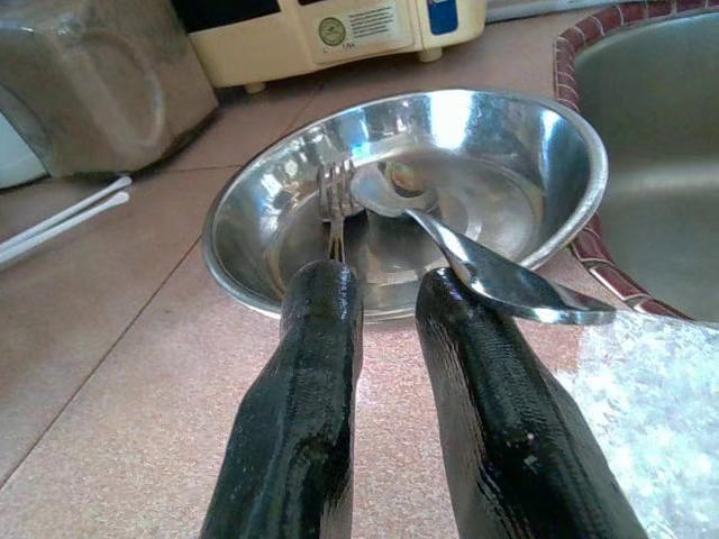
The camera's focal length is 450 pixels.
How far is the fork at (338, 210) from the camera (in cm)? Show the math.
Physical size: about 2.1 cm
Edges: (320, 214), (362, 207)
Size in the image = sqrt((362 - 320)^2 + (214 - 207)^2) = 43 px
Distance = focal length * physical size / size in the image = 450 * 2.1 / 43 = 22.0 cm
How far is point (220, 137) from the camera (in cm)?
34.5
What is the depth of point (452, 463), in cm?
7.2
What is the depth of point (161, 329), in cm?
20.5
